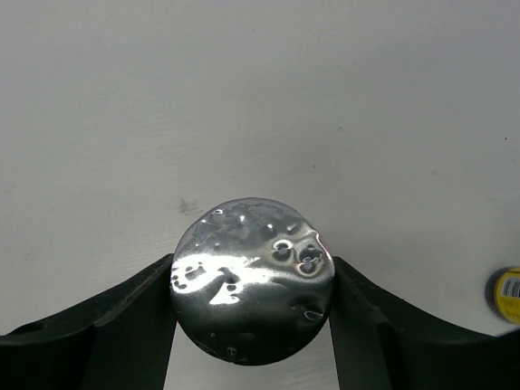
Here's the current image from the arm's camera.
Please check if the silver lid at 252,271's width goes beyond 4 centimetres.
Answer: yes
